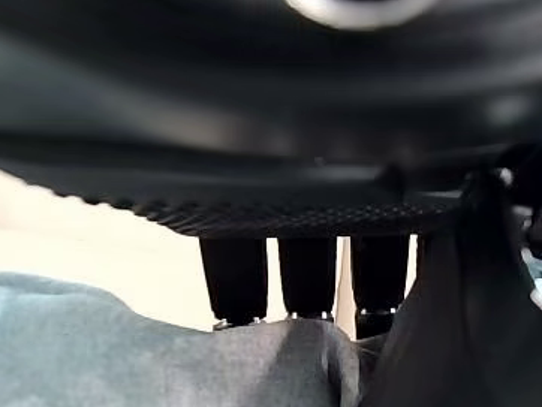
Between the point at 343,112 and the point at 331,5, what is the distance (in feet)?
0.036

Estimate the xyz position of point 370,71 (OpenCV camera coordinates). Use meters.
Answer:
(0.011, -0.014, 0.051)

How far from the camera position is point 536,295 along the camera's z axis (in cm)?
4.8

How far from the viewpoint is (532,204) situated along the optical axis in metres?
0.056

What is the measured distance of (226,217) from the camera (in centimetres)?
7.8

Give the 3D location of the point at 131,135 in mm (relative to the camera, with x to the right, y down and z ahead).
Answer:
(-16, -8, 59)

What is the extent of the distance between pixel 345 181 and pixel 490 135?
19 mm

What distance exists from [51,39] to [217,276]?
6.3 centimetres

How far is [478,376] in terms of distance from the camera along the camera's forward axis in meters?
0.054

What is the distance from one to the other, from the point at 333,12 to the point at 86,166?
0.116 feet

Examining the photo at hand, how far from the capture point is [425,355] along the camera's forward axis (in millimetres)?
63

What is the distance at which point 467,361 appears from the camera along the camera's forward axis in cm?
5.6

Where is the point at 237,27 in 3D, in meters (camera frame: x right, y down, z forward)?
(-0.003, -0.018, 0.052)

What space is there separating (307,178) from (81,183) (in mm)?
29

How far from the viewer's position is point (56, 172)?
63 millimetres

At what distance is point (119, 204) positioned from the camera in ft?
0.233

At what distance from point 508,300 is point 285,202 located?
0.035 m

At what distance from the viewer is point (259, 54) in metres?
0.053
